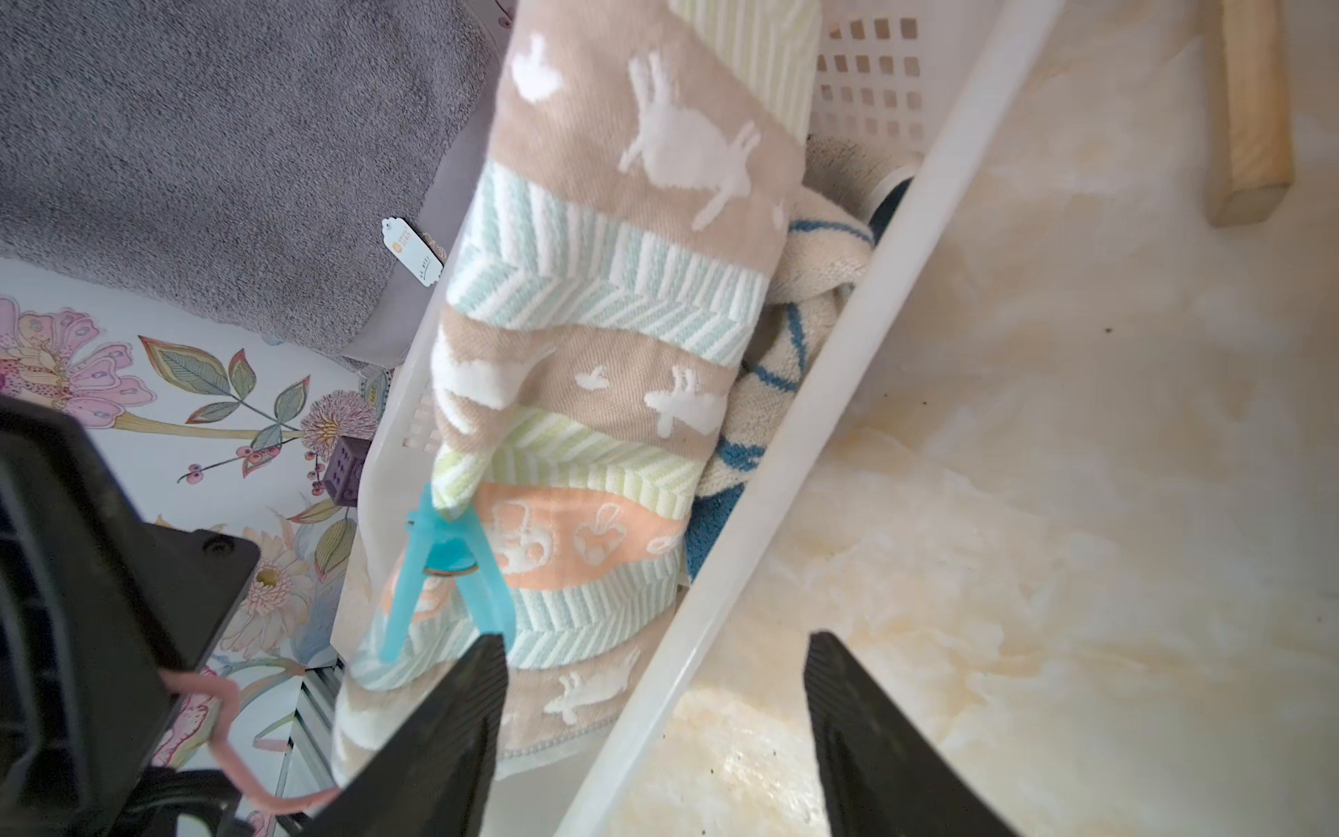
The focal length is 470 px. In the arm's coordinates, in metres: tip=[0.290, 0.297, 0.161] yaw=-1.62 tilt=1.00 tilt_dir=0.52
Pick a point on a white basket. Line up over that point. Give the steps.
White basket: at (936, 33)
Spot straight below the gripper: (874, 618)
Gap right in the image ≈ 0.067 m
Gap up in the image ≈ 0.182 m
Image right, in the arm's axes = (cos(yaw), sin(yaw)) = (cos(-1.62), sin(-1.62)) = (-0.049, -0.999)
Image up, in the arm's axes = (-sin(yaw), cos(yaw)) = (0.999, -0.049)
Move = gap right × image right + gap up × image up = 0.067 × (-0.049, -0.999) + 0.182 × (0.999, -0.049) = (0.179, -0.076) m
Target = tip + move = (0.290, 0.297) + (0.179, -0.076) = (0.469, 0.221) m
Distance to move = √(0.179² + (-0.076)²) = 0.194 m
Lined up before the move (within 0.02 m)? 0.194 ≥ 0.02, so no
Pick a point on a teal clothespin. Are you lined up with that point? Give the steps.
Teal clothespin: at (448, 545)
Spot straight below the gripper: (874, 618)
Gap right in the image ≈ -0.062 m
Gap up in the image ≈ 0.023 m
Image right, in the arm's axes = (cos(yaw), sin(yaw)) = (cos(-1.62), sin(-1.62)) = (-0.049, -0.999)
Image up, in the arm's axes = (-sin(yaw), cos(yaw)) = (0.999, -0.049)
Move = gap right × image right + gap up × image up = -0.062 × (-0.049, -0.999) + 0.023 × (0.999, -0.049) = (0.026, 0.061) m
Target = tip + move = (0.290, 0.297) + (0.026, 0.061) = (0.316, 0.358) m
Distance to move = √(0.026² + 0.061²) = 0.066 m
Lined up (within 0.02 m)? 0.066 ≥ 0.02, so no
